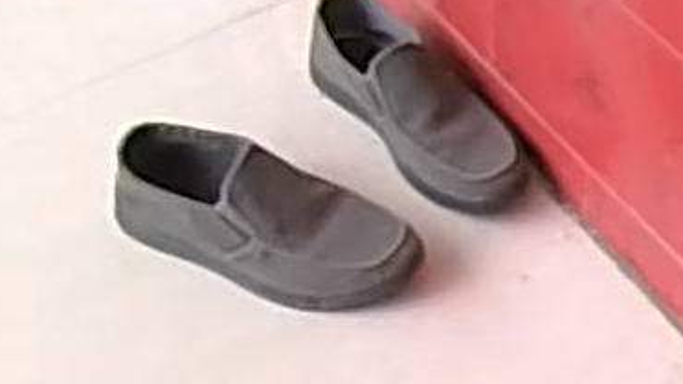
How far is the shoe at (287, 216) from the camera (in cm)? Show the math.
Opposite edges: (117, 149), (410, 280)
Physical size across the view ≈ 27.4 cm
Size in the image = sqrt((410 - 117)^2 + (280 - 149)^2) = 321 px
Focal length ≈ 1320 px
Depth = focal length * physical size / size in the image = 1320 * 27.4 / 321 = 112.7 cm
